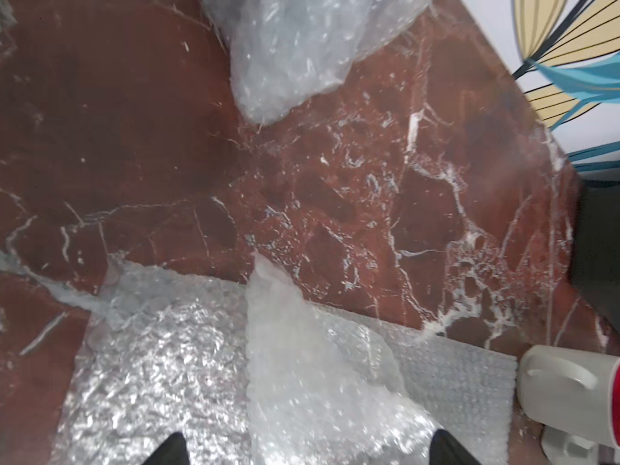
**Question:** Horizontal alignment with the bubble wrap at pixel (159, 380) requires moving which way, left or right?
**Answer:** From what I can see, left.

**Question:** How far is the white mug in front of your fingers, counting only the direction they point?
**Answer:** Around 6.2 inches forward.

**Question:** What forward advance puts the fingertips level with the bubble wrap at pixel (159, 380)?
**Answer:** Around 2.1 inches forward.

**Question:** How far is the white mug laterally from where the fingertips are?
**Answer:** From here, 10.6 inches right.

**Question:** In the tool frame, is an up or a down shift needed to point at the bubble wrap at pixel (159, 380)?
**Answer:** You'd move down.

